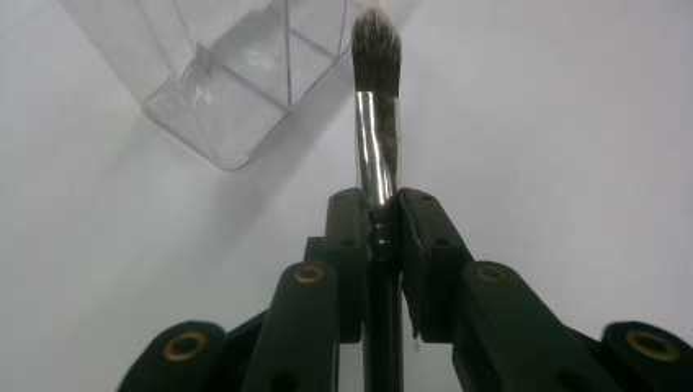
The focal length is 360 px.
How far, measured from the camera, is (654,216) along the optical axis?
181mm

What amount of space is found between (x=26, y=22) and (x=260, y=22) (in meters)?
0.15

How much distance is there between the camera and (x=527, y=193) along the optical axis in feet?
0.58

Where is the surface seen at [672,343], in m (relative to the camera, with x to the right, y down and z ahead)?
(0.052, 0.024, 0.056)

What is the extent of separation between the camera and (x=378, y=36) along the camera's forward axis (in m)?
0.08

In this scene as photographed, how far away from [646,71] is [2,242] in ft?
1.12

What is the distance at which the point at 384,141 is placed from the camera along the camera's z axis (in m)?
0.08

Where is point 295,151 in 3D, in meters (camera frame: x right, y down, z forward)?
(-0.025, -0.021, 0.167)

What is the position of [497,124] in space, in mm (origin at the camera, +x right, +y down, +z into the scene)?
(80, -38, 188)

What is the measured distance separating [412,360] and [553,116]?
0.493 feet

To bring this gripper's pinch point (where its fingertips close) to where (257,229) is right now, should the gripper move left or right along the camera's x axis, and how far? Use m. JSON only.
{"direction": "left", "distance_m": 0.048}

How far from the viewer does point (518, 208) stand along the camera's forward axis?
6.77 inches

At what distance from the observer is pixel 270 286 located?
0.475 ft

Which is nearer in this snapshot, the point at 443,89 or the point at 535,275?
the point at 535,275

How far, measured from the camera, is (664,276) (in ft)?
0.56

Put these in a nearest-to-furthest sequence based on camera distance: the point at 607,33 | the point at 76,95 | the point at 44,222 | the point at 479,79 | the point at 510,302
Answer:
the point at 510,302 → the point at 44,222 → the point at 76,95 → the point at 479,79 → the point at 607,33

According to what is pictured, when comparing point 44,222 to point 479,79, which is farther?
point 479,79

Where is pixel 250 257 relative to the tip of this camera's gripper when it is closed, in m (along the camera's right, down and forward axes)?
(-0.050, 0.018, 0.034)

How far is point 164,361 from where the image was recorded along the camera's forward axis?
5.3cm

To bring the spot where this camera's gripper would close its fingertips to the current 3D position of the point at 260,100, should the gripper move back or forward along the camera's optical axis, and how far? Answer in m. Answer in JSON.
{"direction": "forward", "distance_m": 0.028}

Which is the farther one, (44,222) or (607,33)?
(607,33)

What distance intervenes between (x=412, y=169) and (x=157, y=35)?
0.389 ft

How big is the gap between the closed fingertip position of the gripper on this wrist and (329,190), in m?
0.05

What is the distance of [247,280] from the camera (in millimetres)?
144

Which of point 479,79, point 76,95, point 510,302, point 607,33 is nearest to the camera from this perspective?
point 510,302

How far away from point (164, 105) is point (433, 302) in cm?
12.2
